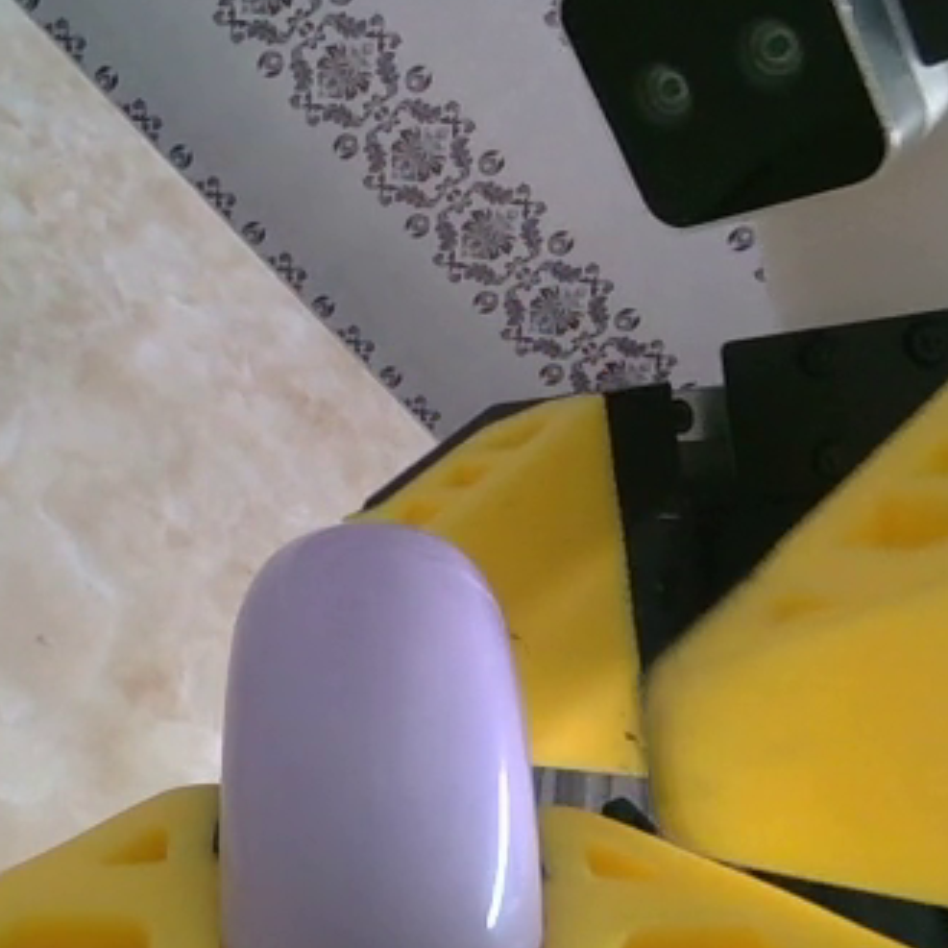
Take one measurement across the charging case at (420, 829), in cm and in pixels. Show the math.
Real span ≈ 1.9 cm
Edges: (220, 829), (537, 829)
Span in the image = 537 - 220 = 317 px
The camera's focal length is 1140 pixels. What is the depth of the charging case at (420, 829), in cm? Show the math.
Depth = focal length · real span / span in the image = 1140 · 1.9 / 317 = 6.8 cm
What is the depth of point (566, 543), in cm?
15.9
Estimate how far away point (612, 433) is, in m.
0.17
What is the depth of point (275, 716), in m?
0.07
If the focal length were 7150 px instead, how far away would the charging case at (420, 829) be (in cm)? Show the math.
Depth = focal length · real span / span in the image = 7150 · 1.9 / 317 = 42.9 cm
